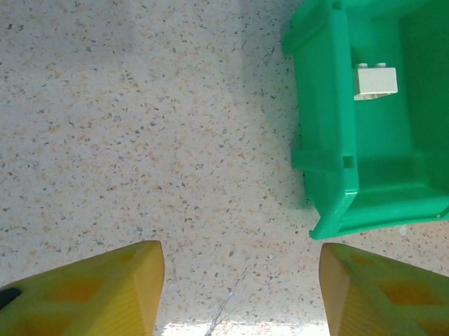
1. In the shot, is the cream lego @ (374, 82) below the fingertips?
No
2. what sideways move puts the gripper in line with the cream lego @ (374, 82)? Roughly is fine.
Right 10 cm
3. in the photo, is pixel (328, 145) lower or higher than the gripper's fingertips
Higher
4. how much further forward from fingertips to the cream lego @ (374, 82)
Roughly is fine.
About 16 cm
